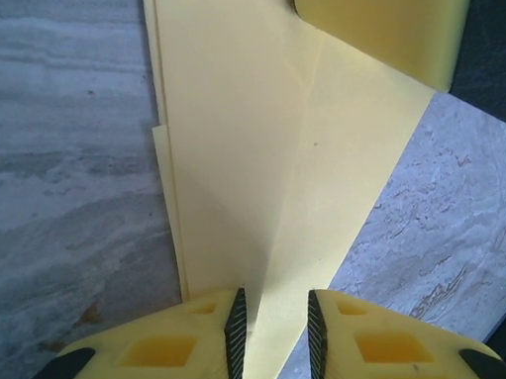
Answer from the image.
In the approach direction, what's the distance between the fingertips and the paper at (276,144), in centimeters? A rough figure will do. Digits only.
2
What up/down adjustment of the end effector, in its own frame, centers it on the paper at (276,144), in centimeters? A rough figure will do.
up 4
